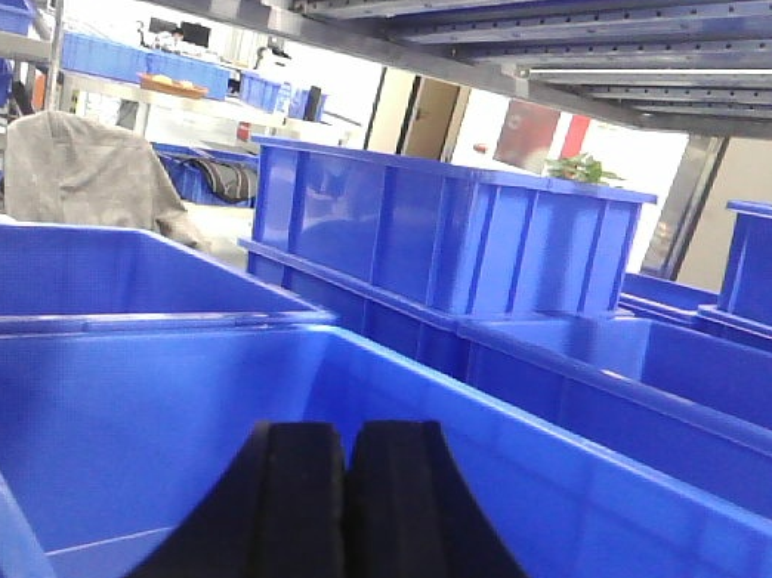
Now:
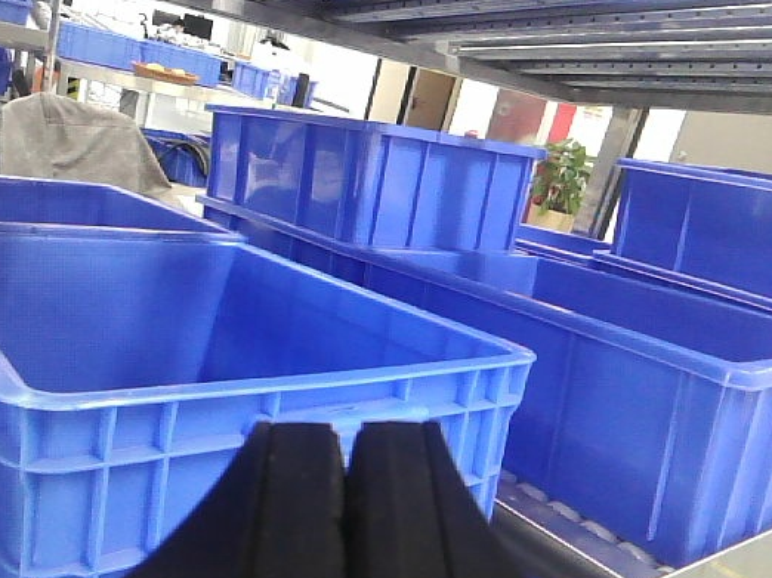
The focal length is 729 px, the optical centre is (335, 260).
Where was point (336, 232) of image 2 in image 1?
[427, 298]
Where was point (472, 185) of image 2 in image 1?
[578, 237]
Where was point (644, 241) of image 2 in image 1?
[763, 298]
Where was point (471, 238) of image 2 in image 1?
[574, 298]
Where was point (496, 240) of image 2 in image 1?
[600, 299]
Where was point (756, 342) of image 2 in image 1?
out of view
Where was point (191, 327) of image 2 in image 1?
hidden
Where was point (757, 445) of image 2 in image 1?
out of view
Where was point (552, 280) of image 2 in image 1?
[670, 348]
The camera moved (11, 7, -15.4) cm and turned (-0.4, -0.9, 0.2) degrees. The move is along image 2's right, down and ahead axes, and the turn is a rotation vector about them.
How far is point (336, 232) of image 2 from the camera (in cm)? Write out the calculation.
Same point in image 1: (427, 298)
Lens distortion: small
With the camera's turn undone = (427, 298) rotated by (0.4, 0.9, -0.2) degrees = (439, 293)
Disparity in x = 439 - 336 = 103 px
Pixels from centre = 439 - 335 = 104 px
Depth = (focal length · move right - pixels from centre · move ahead) / disparity = (729 · 11 - 104 · (-15.4)) / 103 = (8019 - (-1601.6)) / 103 = 9620.6 / 103 = 93.4 cm
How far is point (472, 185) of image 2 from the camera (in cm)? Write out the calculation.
Same point in image 1: (578, 237)
Lens distortion: small
With the camera's turn undone = (578, 237) rotated by (0.4, 0.9, -0.2) degrees = (591, 231)
Disparity in x = 591 - 472 = 119 px
Pixels from centre = 591 - 335 = 256 px
Depth = (focal length · move right - pixels from centre · move ahead) / disparity = (729 · 11 - 256 · (-15.4)) / 119 = (8019 - (-3942.4)) / 119 = 11961.4 / 119 = 100.5 cm
